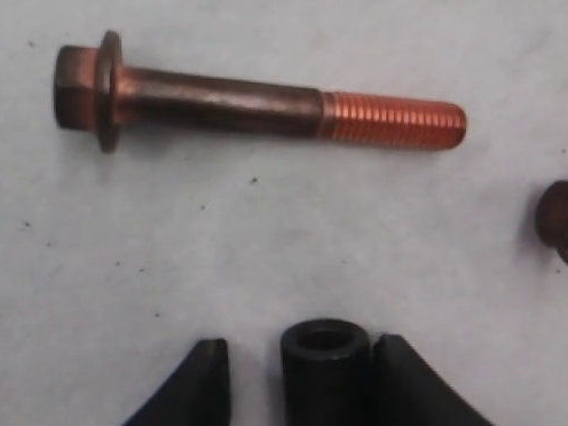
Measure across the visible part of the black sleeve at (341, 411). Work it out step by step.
Real size ≈ 1.8 cm
Endpoints: (286, 413), (371, 410)
Apparent size = √((371 - 286)² + (413 - 410)²) = 85 px
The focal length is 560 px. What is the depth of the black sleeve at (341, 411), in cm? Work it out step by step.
Distance from the camera = focal length · real size / apparent size = 560 · 1.8 / 85 = 11.9 cm
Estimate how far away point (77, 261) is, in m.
0.114
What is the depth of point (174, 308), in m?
0.119
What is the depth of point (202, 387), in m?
0.097
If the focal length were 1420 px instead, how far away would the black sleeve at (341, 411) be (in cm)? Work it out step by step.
Distance from the camera = focal length · real size / apparent size = 1420 · 1.8 / 85 = 30.1 cm
